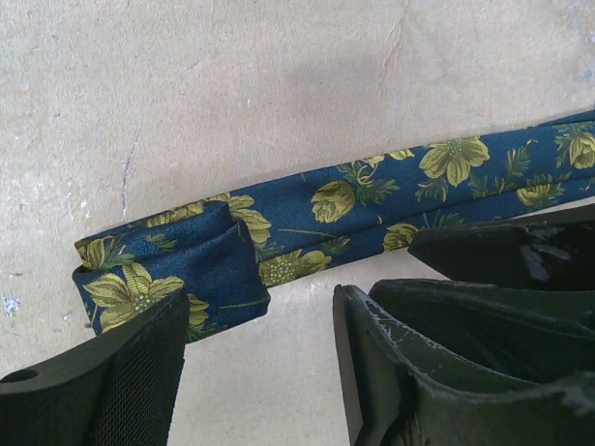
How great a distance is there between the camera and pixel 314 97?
20.7 centimetres

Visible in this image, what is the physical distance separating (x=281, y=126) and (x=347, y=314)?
0.11 metres

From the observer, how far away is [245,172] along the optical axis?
0.661ft

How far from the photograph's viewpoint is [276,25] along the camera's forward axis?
196 millimetres

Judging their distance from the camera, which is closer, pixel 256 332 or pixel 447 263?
pixel 447 263

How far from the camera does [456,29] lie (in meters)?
0.23

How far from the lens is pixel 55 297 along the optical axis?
0.18m

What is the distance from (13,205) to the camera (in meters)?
0.17

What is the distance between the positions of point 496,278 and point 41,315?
7.89 inches

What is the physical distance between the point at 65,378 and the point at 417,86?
0.692ft

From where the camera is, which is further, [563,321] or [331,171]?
[331,171]

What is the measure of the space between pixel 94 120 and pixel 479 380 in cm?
17.4

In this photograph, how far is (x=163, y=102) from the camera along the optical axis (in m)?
0.18

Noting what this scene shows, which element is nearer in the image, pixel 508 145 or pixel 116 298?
pixel 116 298

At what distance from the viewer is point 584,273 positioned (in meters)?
0.16

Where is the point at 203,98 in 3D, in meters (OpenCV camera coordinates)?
(-0.043, -0.057, 0.190)

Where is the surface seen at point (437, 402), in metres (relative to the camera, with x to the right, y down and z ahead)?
(0.019, 0.024, 0.056)
